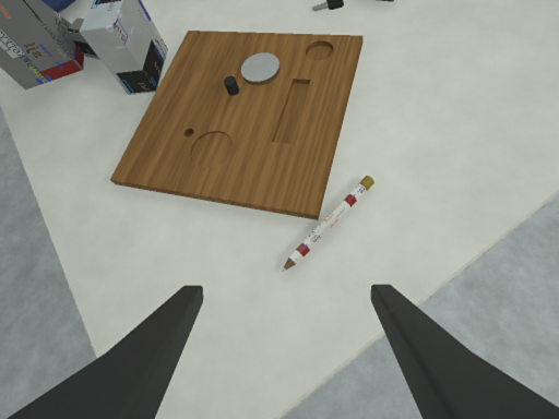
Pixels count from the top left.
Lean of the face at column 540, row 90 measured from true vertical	90°
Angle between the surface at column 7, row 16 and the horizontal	90°
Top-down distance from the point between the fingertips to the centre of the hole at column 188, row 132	25 cm
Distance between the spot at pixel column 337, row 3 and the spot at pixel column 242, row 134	21 cm
